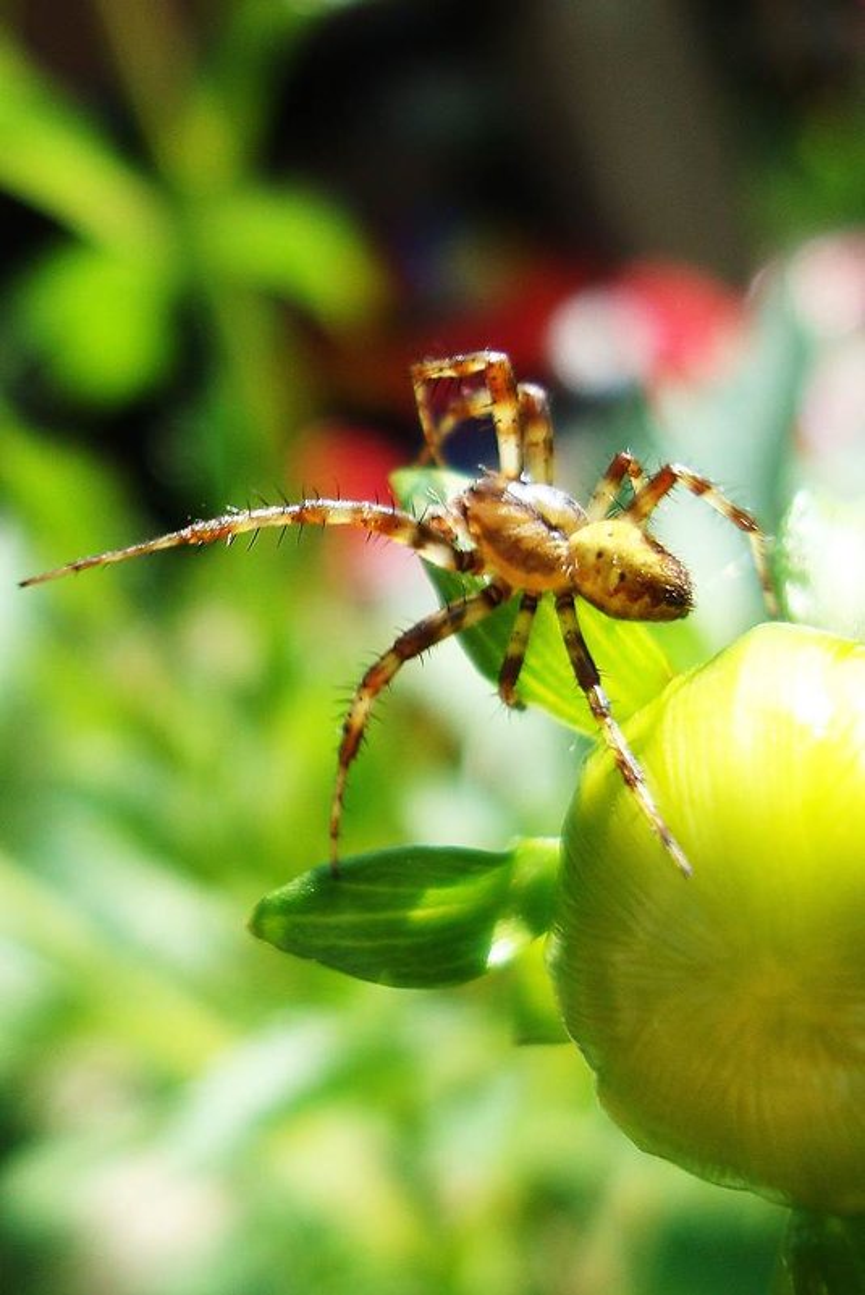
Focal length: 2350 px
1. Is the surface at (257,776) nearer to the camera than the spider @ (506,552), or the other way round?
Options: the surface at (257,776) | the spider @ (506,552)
the spider @ (506,552)
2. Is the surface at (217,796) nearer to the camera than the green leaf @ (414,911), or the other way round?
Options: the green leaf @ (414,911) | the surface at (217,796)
the green leaf @ (414,911)
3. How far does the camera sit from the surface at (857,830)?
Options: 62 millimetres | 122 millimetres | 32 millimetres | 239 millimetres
62 millimetres
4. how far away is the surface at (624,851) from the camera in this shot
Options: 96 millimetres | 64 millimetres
64 millimetres
